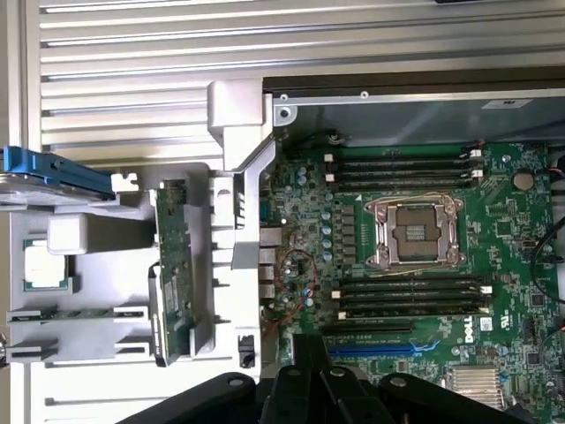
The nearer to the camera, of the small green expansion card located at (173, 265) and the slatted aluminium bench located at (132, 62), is the small green expansion card.
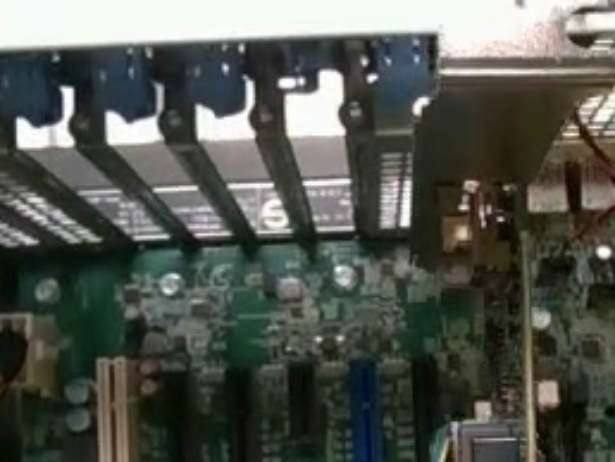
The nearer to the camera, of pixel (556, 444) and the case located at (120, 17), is the case located at (120, 17).
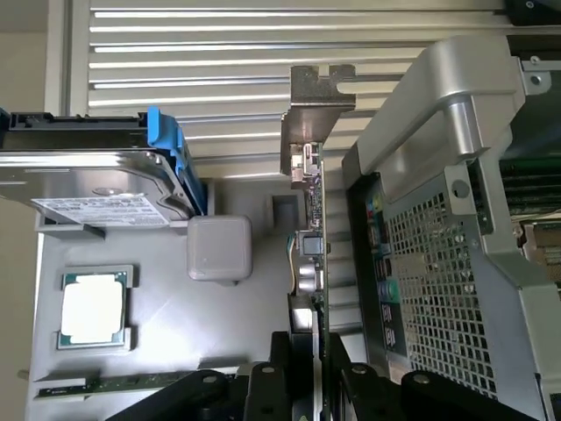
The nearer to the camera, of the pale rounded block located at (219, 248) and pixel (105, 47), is the pale rounded block located at (219, 248).
